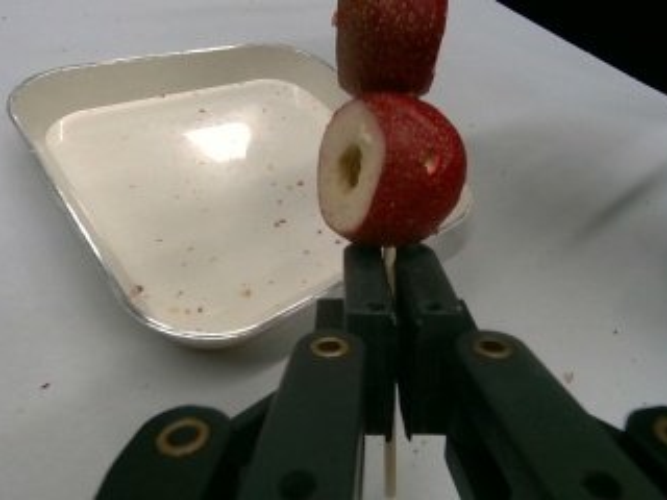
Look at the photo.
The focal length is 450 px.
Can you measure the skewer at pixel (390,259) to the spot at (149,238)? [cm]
10.2 cm.
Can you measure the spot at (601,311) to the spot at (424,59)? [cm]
15.5 cm.
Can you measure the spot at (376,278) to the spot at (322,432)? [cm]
3.7 cm.
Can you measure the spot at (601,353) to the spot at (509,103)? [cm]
19.8 cm.
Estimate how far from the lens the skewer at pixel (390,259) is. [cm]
9.5 cm.
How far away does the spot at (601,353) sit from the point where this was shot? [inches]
6.9 in.
